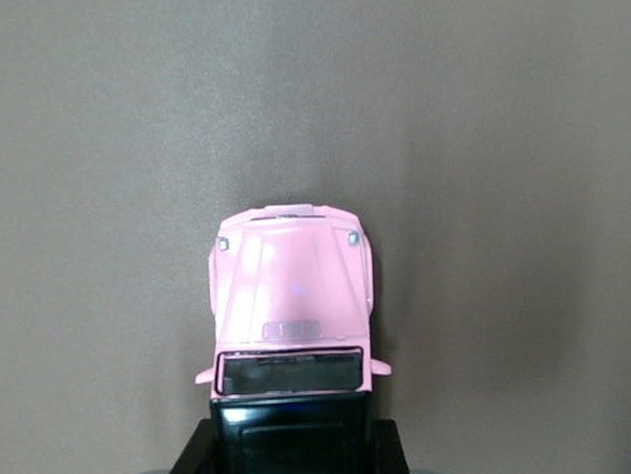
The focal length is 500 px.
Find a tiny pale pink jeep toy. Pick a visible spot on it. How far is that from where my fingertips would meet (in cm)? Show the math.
Where the fingertips would meet: at (296, 444), depth ≈ 16.4 cm
Tiny pale pink jeep toy: at (291, 264), depth ≈ 14.8 cm
Ahead = object depth - fingertip depth = 14.8 - 16.4 = -1.6 cm
Right of the fingertips ≈ -0.1 cm
Down from the fingertips ≈ -6.0 cm
Total distance = sqrt(ahead^2 + right^2 + down^2) = sqrt((-1.6)^2 + (-0.1)^2 + (-6.0)^2) = 6.2 cm
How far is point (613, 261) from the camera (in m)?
0.18
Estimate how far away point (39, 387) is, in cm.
18.8
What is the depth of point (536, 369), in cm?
18.7
